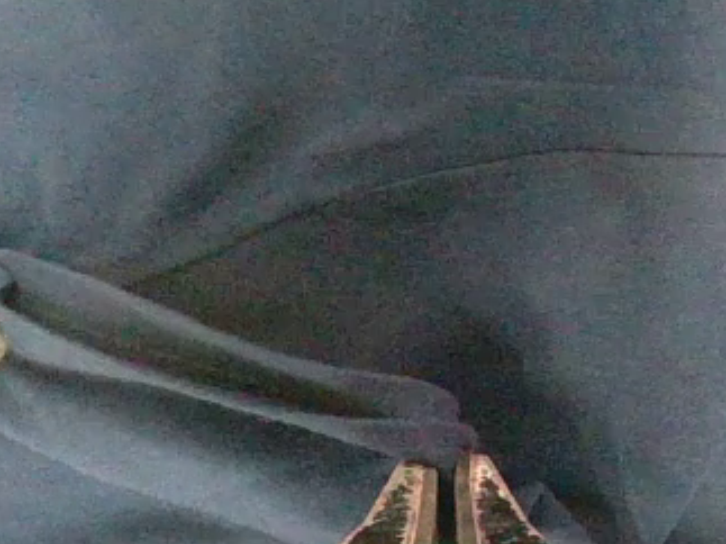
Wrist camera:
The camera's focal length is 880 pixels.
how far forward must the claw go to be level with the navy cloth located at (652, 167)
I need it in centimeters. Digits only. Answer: 5.9
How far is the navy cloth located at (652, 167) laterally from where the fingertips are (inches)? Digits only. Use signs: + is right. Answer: 1.6
